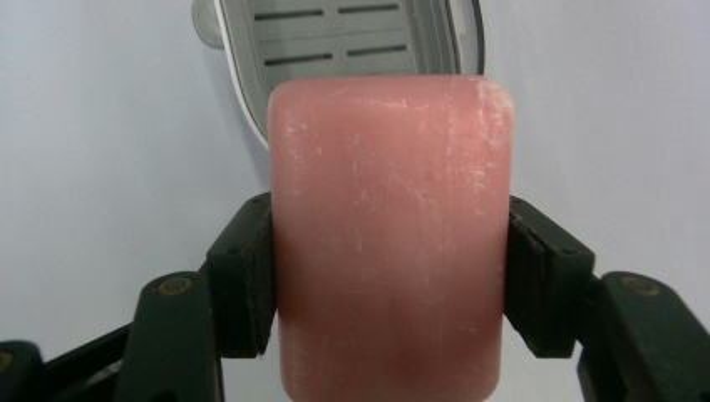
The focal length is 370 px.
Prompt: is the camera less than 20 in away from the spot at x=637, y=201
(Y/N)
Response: Y.

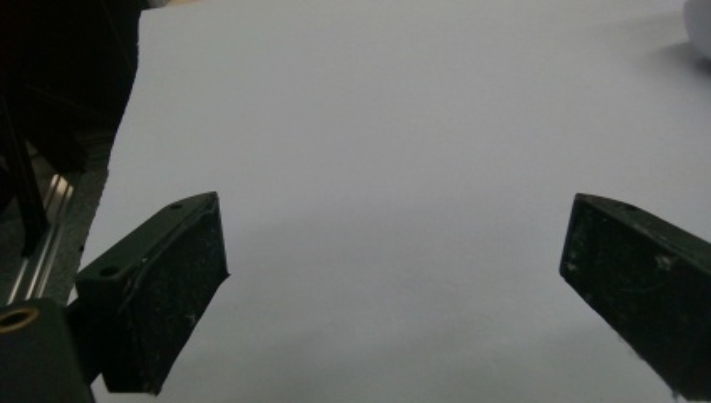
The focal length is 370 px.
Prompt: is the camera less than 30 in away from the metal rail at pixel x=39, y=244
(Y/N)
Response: N.

